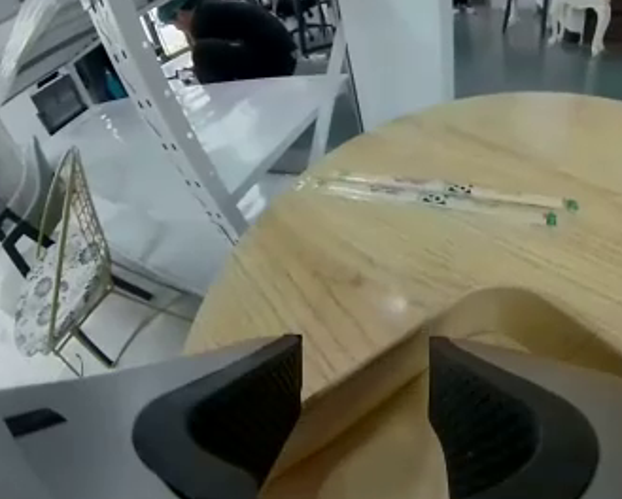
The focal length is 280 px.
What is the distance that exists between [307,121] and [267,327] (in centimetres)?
55.4

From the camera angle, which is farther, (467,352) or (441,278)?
(441,278)

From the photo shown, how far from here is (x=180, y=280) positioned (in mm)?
1170

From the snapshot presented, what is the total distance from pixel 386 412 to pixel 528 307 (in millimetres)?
111

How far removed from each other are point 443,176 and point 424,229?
2.56 inches

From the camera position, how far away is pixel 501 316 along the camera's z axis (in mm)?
162

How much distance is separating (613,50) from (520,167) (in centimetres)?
246.4

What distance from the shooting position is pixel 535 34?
4.698 feet

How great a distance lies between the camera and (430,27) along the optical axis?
1.405 feet

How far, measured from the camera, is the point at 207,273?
3.777 feet

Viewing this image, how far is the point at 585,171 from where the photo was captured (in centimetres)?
17.9

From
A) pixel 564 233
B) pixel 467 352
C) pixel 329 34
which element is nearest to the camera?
pixel 467 352

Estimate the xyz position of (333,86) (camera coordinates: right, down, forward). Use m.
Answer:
(0.045, -0.411, 0.648)

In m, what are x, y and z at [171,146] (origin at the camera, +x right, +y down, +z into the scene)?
(-0.186, -0.126, 0.350)

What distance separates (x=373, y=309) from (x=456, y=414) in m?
0.11

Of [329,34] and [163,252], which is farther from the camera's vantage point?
[329,34]

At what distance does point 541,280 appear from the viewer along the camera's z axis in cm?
15.0

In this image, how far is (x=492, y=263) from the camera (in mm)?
170

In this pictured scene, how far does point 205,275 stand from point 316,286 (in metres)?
1.03

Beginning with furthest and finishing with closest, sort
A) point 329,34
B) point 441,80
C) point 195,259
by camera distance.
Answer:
point 329,34 > point 195,259 > point 441,80

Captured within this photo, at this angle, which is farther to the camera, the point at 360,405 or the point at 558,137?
the point at 558,137

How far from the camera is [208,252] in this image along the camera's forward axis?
1214mm

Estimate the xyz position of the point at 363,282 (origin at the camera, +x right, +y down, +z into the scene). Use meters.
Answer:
(0.036, 0.023, 0.197)
